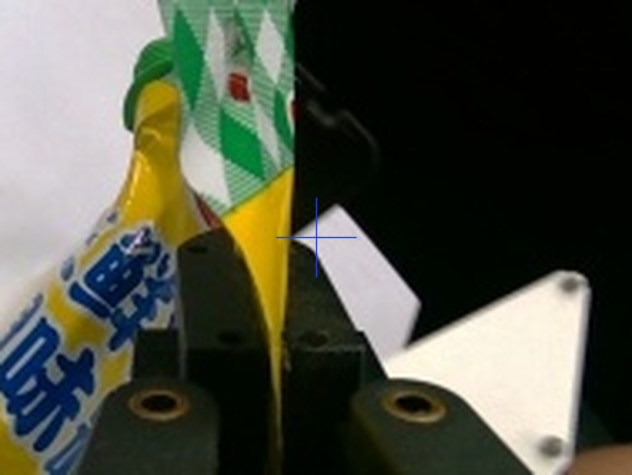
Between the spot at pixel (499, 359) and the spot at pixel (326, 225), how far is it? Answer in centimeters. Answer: 38.0
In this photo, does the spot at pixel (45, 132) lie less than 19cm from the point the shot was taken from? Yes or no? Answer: no
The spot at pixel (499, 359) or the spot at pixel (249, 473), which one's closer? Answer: spot at pixel (249, 473)
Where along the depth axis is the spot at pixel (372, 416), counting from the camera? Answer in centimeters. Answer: 7.4
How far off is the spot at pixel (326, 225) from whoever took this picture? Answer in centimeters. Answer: 59.6
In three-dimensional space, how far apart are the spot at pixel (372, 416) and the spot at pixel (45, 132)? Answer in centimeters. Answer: 37.6
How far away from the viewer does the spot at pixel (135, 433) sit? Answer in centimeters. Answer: 6.7
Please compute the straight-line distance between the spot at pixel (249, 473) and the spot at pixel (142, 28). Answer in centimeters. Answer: 50.8
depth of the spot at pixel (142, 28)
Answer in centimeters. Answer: 53.8
